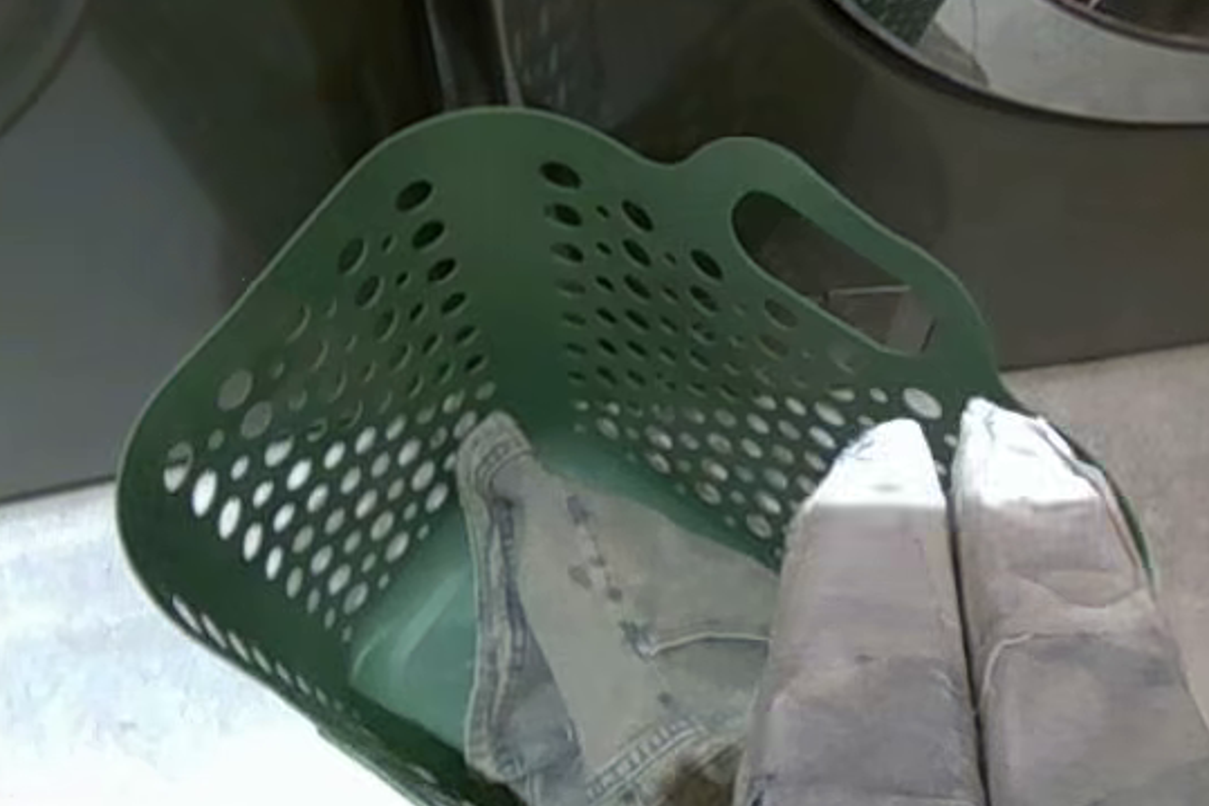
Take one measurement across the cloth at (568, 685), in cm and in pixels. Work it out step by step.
Physical size ≈ 17.0 cm
Edges: (509, 789), (665, 519)
Size in pixels = √((665 − 509)² + (789 − 519)²) = 312 px
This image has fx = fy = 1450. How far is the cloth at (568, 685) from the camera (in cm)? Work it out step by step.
Depth = focal length × physical size ÷ size in pixels = 1450 × 17.0 ÷ 312 = 79.0 cm
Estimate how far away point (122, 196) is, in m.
0.631
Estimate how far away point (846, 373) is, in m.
0.661
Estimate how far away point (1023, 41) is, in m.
0.583
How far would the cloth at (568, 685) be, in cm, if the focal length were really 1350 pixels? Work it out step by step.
Depth = focal length × physical size ÷ size in pixels = 1350 × 17.0 ÷ 312 = 73.6 cm
